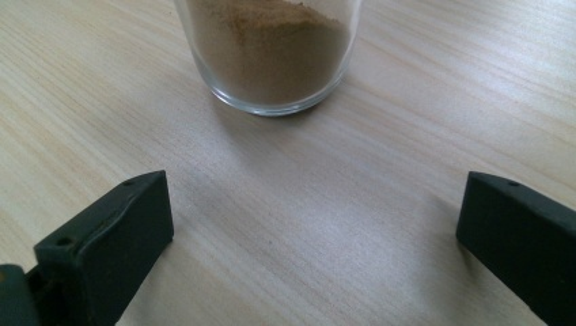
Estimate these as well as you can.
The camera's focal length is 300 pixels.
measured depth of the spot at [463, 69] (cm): 17.2
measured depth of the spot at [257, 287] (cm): 11.4
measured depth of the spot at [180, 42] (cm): 18.1
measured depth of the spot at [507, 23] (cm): 19.3
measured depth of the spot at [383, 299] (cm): 11.2
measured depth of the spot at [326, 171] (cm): 13.9
